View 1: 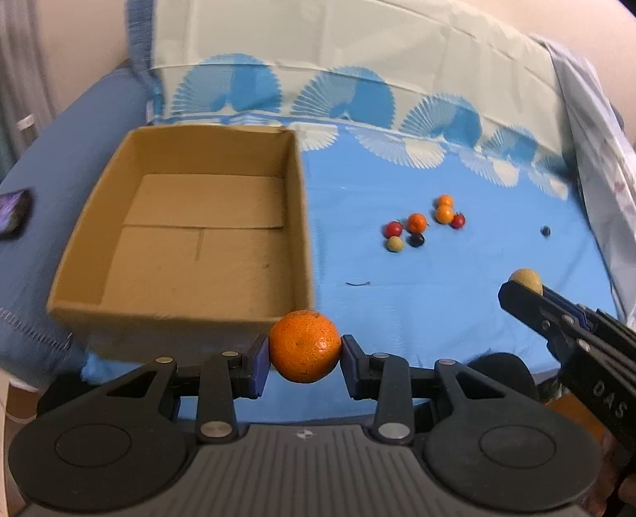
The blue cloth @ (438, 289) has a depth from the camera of 47.4 centimetres.
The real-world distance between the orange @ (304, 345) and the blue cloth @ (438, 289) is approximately 40.6 centimetres.
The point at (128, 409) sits 5.7 centimetres from the camera.
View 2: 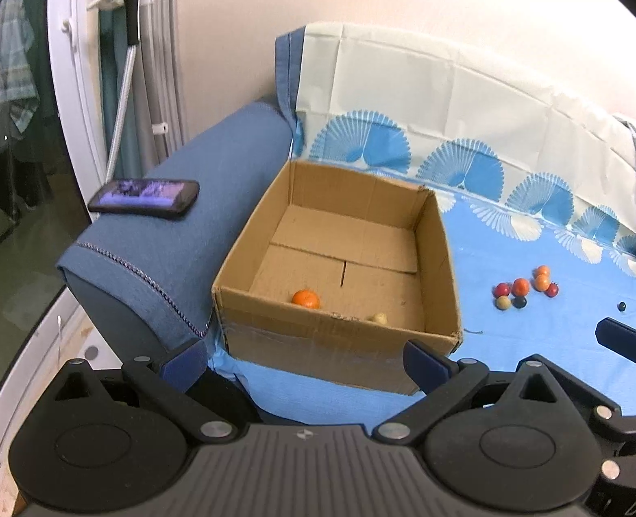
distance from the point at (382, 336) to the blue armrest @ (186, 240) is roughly 25.6 centimetres
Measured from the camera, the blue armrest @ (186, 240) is 34.8 centimetres away.
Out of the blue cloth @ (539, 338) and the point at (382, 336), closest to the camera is the point at (382, 336).
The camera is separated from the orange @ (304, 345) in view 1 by 12.3 centimetres.
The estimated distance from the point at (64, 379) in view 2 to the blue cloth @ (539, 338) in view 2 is 63.6 centimetres.
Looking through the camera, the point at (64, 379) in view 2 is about 6.4 centimetres away.
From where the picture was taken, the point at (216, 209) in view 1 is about 46.1 centimetres away.
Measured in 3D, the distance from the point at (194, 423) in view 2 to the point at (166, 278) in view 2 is 28.5 centimetres.
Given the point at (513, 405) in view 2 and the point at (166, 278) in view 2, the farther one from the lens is the point at (166, 278) in view 2.
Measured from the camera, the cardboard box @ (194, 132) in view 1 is 44.0 centimetres away.
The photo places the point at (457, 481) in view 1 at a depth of 4.0 centimetres.
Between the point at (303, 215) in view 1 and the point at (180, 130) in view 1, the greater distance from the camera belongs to the point at (180, 130) in view 1.
